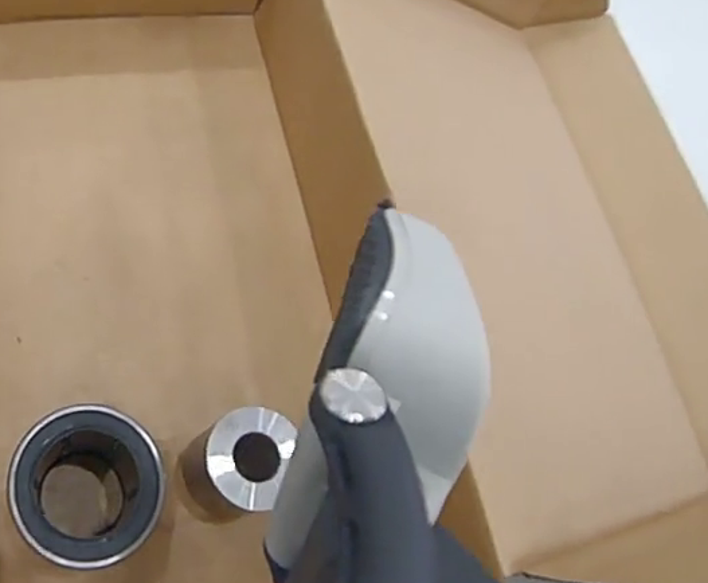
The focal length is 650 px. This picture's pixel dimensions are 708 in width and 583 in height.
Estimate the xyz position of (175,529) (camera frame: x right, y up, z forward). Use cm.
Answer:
(-7.5, -10.1, 26.6)

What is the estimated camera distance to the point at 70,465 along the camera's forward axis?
0.248 metres

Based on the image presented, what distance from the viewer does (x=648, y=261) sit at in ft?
1.427

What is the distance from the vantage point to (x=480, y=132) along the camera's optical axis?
36.2 cm

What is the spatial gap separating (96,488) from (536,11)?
404 millimetres

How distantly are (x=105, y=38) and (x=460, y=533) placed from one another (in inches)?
11.62

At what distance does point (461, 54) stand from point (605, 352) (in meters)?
0.177

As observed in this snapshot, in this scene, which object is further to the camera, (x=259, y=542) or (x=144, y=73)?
(x=144, y=73)

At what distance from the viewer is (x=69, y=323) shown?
10.76 inches

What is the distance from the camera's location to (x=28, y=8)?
0.304 meters

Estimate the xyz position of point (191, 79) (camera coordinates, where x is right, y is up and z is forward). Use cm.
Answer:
(-8.9, 11.7, 34.0)

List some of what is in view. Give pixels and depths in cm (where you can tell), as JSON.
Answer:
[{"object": "metal bearing ring", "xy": [86, 489]}, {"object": "short metal cylinder", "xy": [249, 462], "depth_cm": 24.7}]

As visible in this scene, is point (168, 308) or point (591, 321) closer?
point (168, 308)

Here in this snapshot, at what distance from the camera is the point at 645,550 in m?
0.281

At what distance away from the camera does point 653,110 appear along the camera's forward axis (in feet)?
1.529

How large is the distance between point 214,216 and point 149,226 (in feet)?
0.110

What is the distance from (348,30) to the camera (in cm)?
31.4

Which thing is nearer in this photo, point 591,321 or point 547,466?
point 547,466
